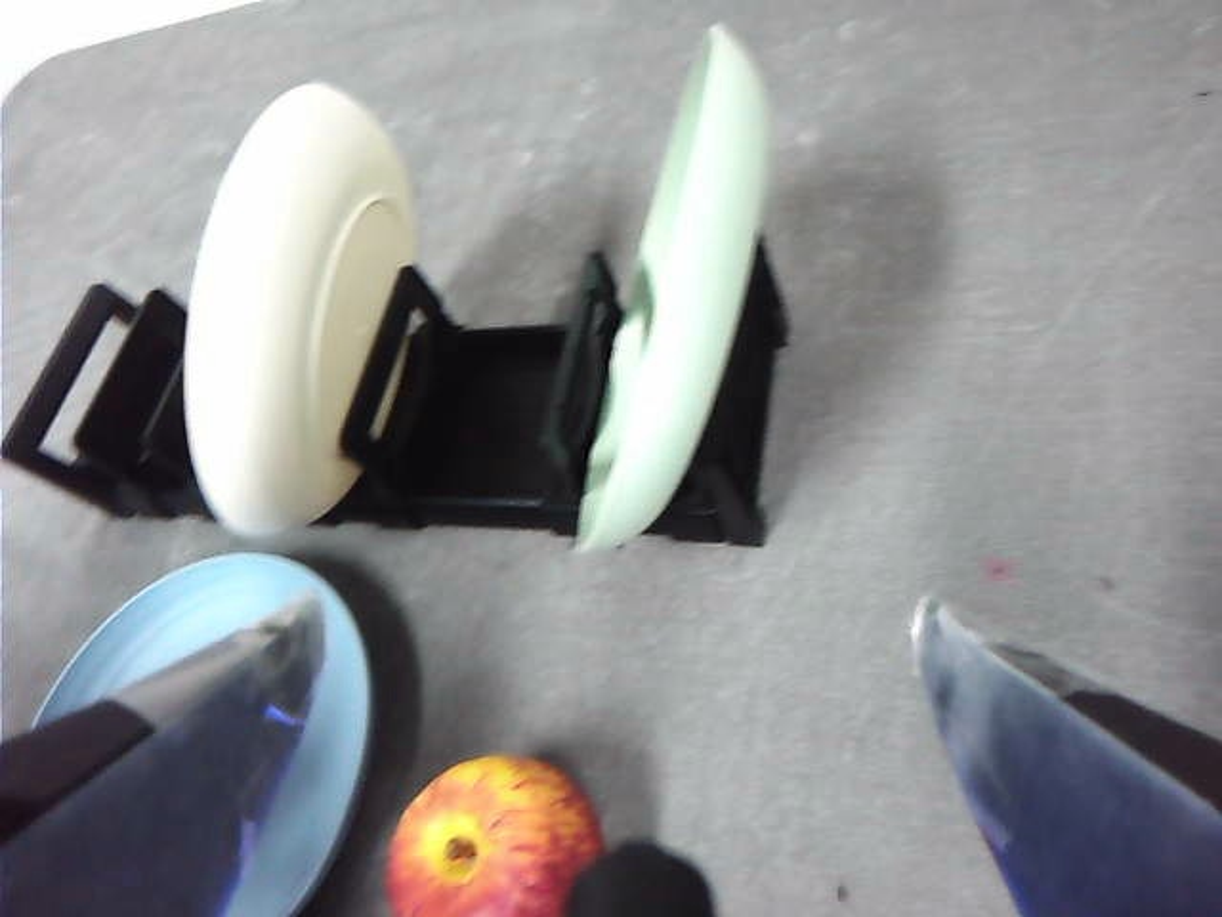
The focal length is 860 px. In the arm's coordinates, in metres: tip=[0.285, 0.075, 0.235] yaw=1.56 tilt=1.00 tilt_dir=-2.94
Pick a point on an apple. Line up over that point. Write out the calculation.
Apple: at (499, 835)
Spot straight below the gripper: (807, 865)
Error right in the image ≈ -0.093 m
Error up in the image ≈ 0.003 m
Image right, in the arm's axes = (cos(yaw), sin(yaw)) = (cos(1.56), sin(1.56)) = (0.011, 1.000)
Image up, in the arm's axes = (-sin(yaw), cos(yaw)) = (-1.000, 0.011)
Move = error right × image right + error up × image up = -0.093 × (0.011, 1.000) + 0.003 × (-1.000, 0.011) = (-0.004, -0.093) m
Target = tip + move = (0.285, 0.075) + (-0.004, -0.093) = (0.281, -0.018) m
Distance to move = √((-0.004)² + (-0.093)²) = 0.093 m
Lined up before moving (within 0.02 m)? 0.093 ≥ 0.02, so no
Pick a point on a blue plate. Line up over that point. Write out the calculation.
Blue plate: at (205, 600)
Spot straight below the gripper: (807, 865)
Error right in the image ≈ -0.290 m
Error up in the image ≈ 0.133 m
Image right, in the arm's axes = (cos(yaw), sin(yaw)) = (cos(1.56), sin(1.56)) = (0.011, 1.000)
Image up, in the arm's axes = (-sin(yaw), cos(yaw)) = (-1.000, 0.011)
Move = error right × image right + error up × image up = -0.290 × (0.011, 1.000) + 0.133 × (-1.000, 0.011) = (-0.136, -0.289) m
Target = tip + move = (0.285, 0.075) + (-0.136, -0.289) = (0.149, -0.214) m
Distance to move = √((-0.136)² + (-0.289)²) = 0.319 m
Lined up before moving (within 0.02 m)? 0.319 ≥ 0.02, so no
